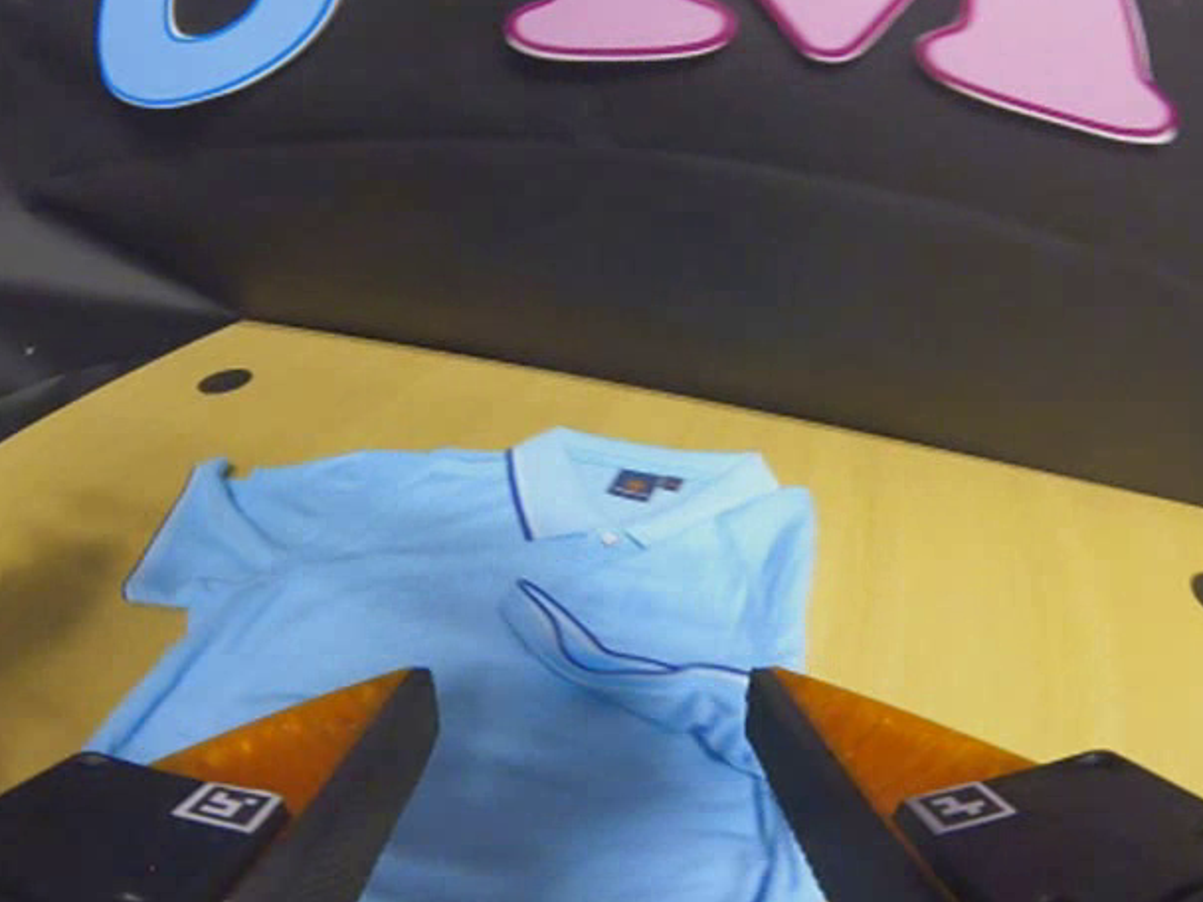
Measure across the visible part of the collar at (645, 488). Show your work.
Actual size ~ 16.7 cm
Endpoints: (511, 481), (762, 495)
Size in the image = sqrt((762 - 511)**2 + (495 - 481)**2) = 251 px
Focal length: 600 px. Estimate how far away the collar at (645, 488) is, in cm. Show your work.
Distance from the camera = focal length * actual size / size in the image = 600 * 16.7 / 251 = 39.9 cm
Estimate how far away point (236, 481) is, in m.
0.379
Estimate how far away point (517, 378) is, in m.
0.527
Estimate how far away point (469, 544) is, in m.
0.343
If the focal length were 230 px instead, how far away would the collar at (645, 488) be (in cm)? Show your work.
Distance from the camera = focal length * actual size / size in the image = 230 * 16.7 / 251 = 15.3 cm
